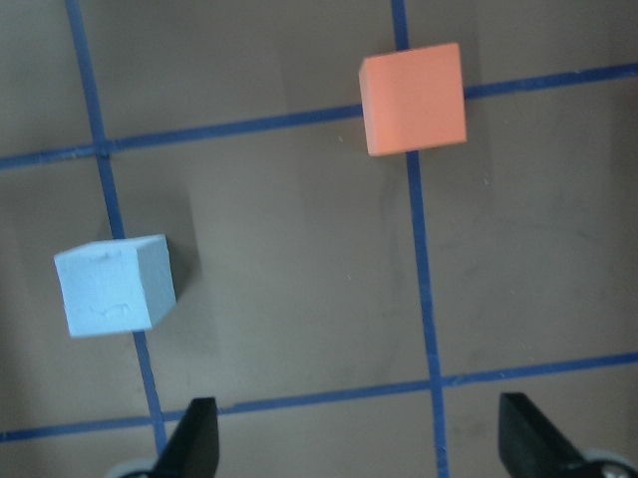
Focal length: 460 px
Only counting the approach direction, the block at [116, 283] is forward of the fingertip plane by 18.6 centimetres.
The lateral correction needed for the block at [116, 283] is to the left.
